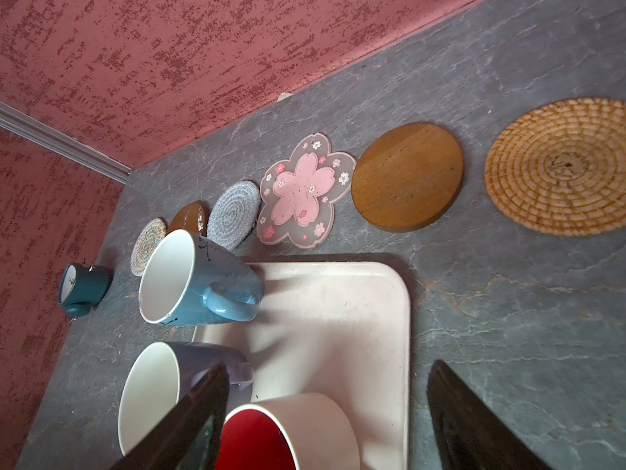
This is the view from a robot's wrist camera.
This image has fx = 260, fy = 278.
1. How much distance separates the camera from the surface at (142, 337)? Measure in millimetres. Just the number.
436
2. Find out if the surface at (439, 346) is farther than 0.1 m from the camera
yes
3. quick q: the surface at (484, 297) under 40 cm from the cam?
yes
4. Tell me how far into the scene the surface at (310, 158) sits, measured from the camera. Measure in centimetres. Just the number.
34.9
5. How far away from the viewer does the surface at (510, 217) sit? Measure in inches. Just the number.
7.9
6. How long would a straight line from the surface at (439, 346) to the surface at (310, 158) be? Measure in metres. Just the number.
0.251
